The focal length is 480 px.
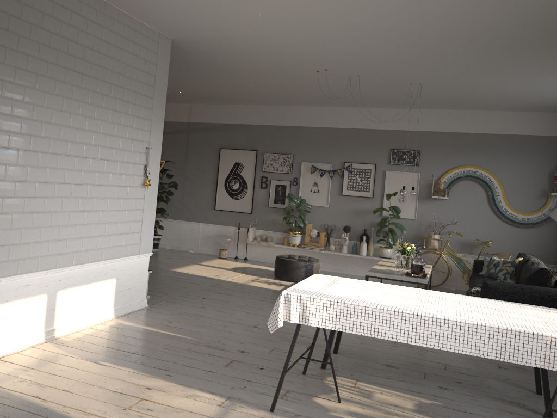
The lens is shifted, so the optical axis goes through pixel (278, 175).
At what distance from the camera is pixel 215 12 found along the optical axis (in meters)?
4.44

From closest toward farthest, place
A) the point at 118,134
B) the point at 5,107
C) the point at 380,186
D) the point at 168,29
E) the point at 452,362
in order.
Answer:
1. the point at 5,107
2. the point at 452,362
3. the point at 118,134
4. the point at 168,29
5. the point at 380,186

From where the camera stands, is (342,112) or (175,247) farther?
(175,247)

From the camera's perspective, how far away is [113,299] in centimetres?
483

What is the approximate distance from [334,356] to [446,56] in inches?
130

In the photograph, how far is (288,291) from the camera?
10.0 feet

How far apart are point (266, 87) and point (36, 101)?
434 cm

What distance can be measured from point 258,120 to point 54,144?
5694 millimetres

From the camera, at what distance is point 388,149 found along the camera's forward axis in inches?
335

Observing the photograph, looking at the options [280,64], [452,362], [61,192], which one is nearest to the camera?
[61,192]

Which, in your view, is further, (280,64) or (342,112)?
(342,112)

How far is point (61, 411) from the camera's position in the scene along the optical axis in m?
2.86

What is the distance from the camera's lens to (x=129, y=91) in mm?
4783

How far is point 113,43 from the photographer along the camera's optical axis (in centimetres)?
452

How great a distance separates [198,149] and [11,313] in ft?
20.8

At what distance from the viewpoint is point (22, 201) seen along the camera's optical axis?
145 inches

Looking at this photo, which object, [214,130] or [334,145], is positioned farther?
[214,130]

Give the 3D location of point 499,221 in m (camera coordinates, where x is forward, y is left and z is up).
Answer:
(7.85, -3.60, -0.74)

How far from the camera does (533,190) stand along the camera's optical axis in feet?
25.3

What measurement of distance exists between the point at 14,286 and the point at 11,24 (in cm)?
196

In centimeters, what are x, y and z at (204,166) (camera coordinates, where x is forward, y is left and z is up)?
(974, 149, 19)

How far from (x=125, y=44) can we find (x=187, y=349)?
290 centimetres

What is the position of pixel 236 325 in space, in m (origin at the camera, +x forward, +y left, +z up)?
(4.90, 0.43, -1.52)
